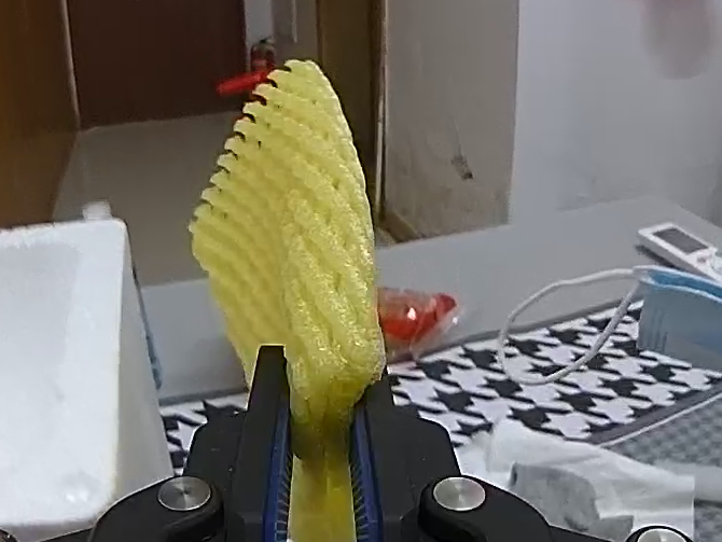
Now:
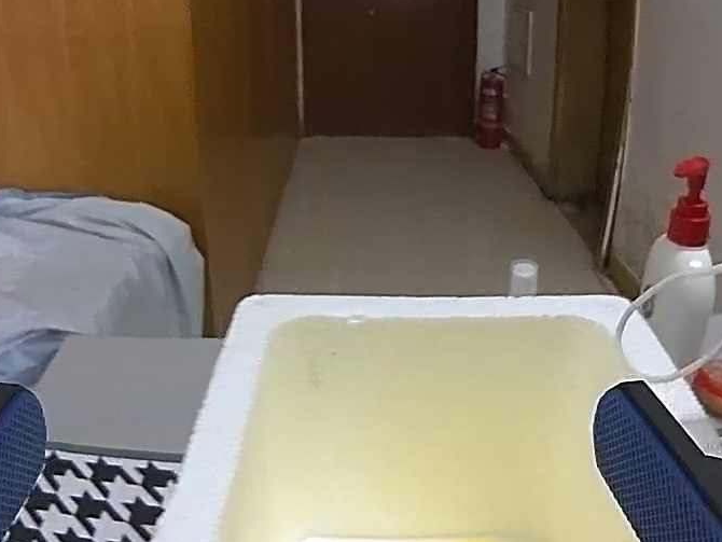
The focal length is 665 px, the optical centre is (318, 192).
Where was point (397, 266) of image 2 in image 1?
[172, 245]
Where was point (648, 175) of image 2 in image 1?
[411, 124]
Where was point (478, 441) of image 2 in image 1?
[9, 380]
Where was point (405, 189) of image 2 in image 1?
[181, 168]
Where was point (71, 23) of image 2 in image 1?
out of view
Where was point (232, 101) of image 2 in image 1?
out of view
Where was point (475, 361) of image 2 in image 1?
out of view
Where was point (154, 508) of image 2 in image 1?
out of view
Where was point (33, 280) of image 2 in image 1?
out of view
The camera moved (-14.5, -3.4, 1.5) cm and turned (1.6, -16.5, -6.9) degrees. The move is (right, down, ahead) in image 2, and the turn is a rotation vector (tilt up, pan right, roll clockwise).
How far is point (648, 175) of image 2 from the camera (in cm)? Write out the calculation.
In image 1: (411, 124)
Lens distortion: too large to triangulate
Depth ≈ 188.9 cm
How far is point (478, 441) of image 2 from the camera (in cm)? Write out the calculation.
In image 1: (9, 380)
Lens distortion: too large to triangulate
Depth ≈ 29.2 cm
